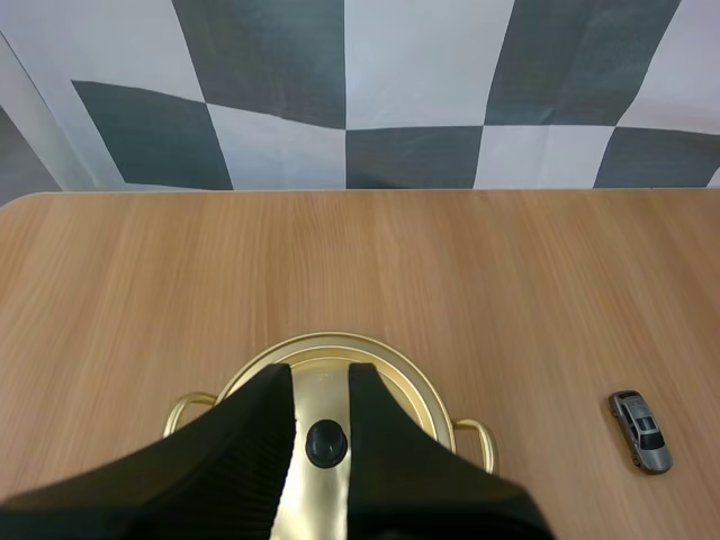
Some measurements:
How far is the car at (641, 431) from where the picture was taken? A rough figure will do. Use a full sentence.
Judging by eye, the car at (641, 431) is 361 mm from the camera.
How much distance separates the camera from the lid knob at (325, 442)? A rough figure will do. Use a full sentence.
Relative to the camera, the lid knob at (325, 442) sits at a depth of 287 mm.
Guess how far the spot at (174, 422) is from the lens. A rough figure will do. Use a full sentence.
The z-distance from the camera to the spot at (174, 422) is 275 mm.
